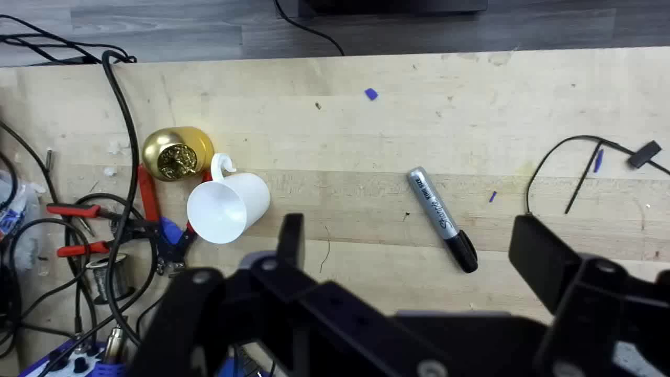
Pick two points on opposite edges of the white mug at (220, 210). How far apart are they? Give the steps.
Physical span ~ 9.5 cm
Edge pixels: (202, 238), (247, 172)
Apparent span = sqrt((247 - 202)**2 + (238 - 172)**2) = 80 px
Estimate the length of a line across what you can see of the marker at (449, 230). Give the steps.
Physical span ~ 13.9 cm
Edge pixels: (411, 170), (475, 269)
Apparent span = sqrt((475 - 411)**2 + (269 - 170)**2) = 118 px
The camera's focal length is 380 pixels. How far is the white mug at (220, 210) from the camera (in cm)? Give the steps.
Depth = focal length * physical span / apparent span = 380 * 9.5 / 80 = 45.1 cm
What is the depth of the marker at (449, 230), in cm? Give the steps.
Depth = focal length * physical span / apparent span = 380 * 13.9 / 118 = 44.8 cm
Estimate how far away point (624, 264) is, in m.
0.436
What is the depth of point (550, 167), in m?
0.428
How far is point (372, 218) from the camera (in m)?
0.482
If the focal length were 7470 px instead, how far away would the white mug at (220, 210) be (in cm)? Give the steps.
Depth = focal length * physical span / apparent span = 7470 * 9.5 / 80 = 887.1 cm
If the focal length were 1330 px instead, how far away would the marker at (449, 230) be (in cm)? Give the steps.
Depth = focal length * physical span / apparent span = 1330 * 13.9 / 118 = 156.7 cm
